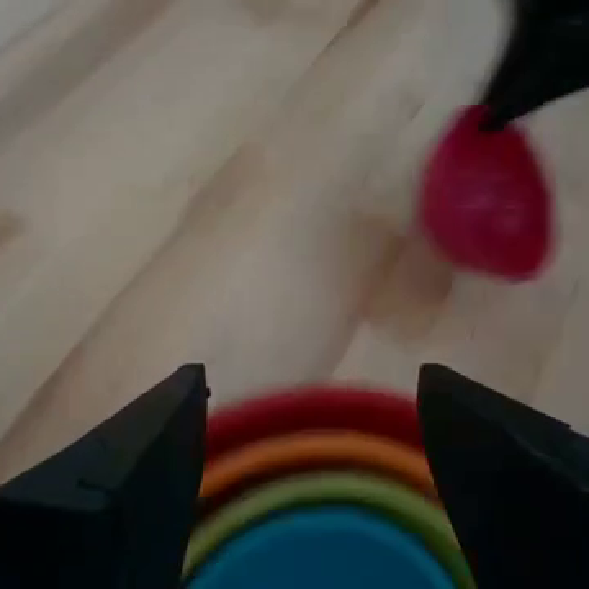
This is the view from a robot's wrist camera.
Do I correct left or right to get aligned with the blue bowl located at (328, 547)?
Right, that's it.

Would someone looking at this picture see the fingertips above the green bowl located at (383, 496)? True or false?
True.

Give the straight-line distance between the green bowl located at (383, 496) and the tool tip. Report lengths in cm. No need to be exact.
It's 15 centimeters.

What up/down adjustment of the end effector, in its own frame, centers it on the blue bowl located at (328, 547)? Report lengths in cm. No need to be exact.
Shift 13 centimeters down.

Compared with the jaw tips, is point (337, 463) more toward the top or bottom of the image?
Point (337, 463) is closer to the bottom edge than the jaw tips.

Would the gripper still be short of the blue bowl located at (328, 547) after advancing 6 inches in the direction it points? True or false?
false

